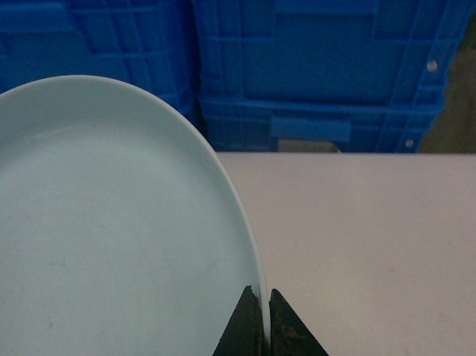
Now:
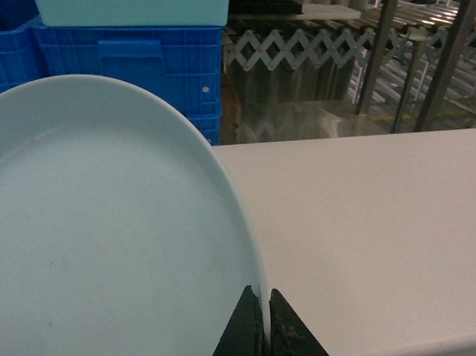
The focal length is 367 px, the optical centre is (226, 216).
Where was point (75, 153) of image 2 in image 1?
moved
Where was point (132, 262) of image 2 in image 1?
moved
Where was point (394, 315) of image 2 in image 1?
out of view
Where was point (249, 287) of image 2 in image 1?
on the gripper
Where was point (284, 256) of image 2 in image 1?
out of view
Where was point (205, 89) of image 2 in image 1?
[432, 66]
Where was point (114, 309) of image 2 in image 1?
moved
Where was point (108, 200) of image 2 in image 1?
moved
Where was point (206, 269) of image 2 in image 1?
moved
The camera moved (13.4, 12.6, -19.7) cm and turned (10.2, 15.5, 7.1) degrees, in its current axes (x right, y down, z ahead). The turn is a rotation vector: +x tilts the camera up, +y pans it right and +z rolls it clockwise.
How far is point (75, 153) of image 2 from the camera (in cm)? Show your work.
Match in image 1: it moved, so can't triangulate
Estimated depth ≈ 14.2 cm
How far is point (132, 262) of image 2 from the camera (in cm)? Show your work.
Match in image 1: it moved, so can't triangulate
Estimated depth ≈ 12.6 cm
